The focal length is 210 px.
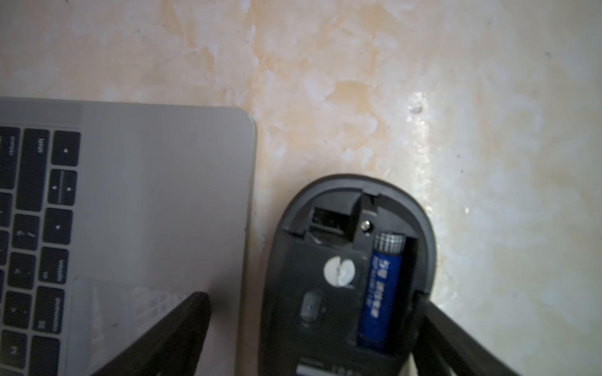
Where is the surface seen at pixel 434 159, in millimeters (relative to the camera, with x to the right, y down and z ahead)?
(60, -12, 98)

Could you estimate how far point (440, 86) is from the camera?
0.324 ft

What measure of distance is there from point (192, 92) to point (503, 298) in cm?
17.4

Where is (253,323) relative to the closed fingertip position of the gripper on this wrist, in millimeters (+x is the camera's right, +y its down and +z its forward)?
(-25, 13, 9)

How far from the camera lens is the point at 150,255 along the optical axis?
4.02 inches

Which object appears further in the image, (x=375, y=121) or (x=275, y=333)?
(x=375, y=121)

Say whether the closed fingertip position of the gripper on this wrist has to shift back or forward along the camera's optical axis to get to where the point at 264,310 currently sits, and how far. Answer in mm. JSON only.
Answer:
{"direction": "back", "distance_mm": 18}

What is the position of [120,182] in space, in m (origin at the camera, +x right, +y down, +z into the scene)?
(-0.091, -0.002, 0.105)

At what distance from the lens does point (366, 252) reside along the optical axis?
0.069m

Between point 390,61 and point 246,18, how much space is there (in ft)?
0.251

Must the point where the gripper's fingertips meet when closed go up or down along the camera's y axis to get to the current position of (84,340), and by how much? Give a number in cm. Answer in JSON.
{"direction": "down", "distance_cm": 2.1}

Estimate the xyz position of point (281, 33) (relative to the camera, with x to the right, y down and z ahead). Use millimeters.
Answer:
(-11, -72, 108)

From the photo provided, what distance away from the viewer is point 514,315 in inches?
3.63

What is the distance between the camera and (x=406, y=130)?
0.328ft

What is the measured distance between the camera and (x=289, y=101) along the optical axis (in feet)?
0.348

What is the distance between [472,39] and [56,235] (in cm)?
22.2

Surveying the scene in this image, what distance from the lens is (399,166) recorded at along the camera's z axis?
10.0cm

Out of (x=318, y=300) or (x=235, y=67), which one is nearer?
(x=318, y=300)

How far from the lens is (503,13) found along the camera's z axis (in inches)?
3.82

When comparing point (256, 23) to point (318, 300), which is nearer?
point (318, 300)

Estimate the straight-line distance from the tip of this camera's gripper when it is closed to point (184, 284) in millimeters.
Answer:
58

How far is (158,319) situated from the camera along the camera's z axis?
0.101 meters

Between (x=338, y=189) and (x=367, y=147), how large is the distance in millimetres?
38

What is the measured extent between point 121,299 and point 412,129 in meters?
0.160

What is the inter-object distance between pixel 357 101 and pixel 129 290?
141 millimetres
